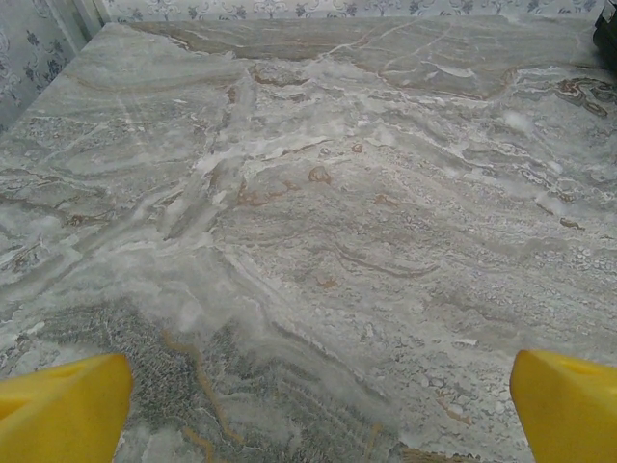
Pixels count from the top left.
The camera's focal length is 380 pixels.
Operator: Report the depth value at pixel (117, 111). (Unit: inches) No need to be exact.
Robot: 11 inches
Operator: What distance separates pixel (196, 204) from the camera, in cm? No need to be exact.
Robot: 22 centimeters
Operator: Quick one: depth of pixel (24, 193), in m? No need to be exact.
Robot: 0.23 meters
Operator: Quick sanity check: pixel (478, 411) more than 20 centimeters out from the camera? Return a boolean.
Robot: false
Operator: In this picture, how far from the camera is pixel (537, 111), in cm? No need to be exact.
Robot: 26 centimeters
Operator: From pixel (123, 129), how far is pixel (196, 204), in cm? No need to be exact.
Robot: 10 centimeters
